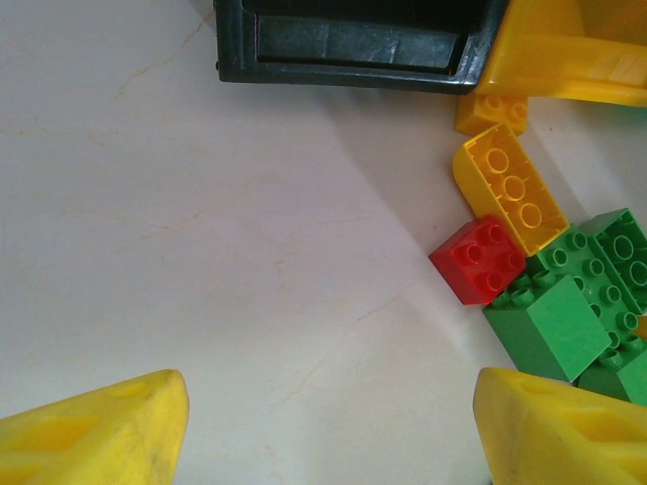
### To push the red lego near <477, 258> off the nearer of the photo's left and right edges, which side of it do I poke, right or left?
Left

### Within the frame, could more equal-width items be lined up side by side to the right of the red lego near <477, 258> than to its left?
No

